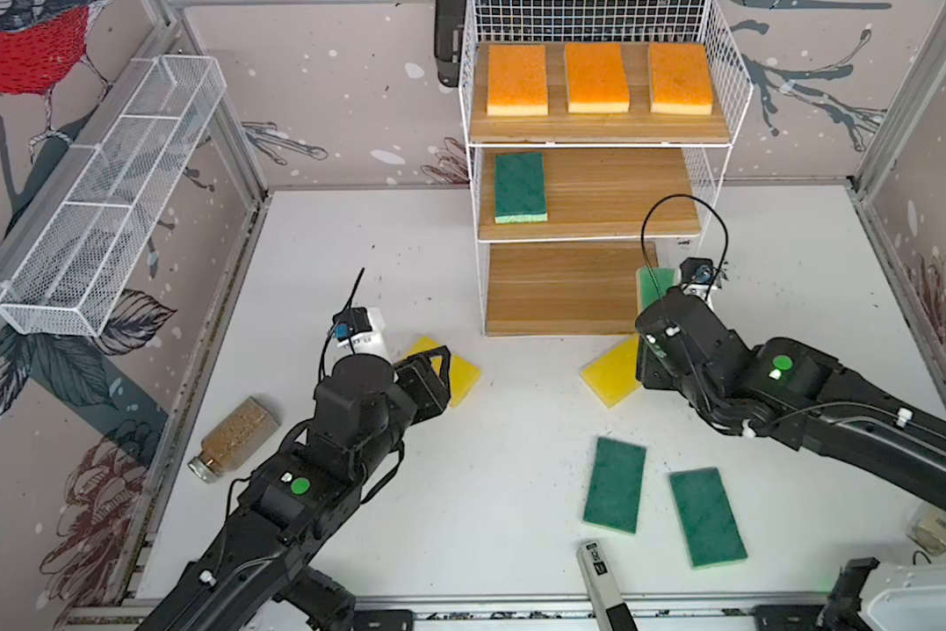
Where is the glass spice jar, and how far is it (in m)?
(245, 430), 0.878 m
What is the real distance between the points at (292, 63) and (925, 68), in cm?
105.7
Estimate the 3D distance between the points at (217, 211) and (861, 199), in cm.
123.6
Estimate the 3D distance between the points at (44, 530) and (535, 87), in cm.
76.3
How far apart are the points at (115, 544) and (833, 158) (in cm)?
132.1
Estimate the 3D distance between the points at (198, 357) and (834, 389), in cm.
96.5
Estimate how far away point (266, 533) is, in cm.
51.7
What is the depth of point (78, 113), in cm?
82.0
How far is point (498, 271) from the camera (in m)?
1.10
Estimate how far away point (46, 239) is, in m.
0.69
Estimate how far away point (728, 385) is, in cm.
57.2
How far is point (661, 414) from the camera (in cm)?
93.6
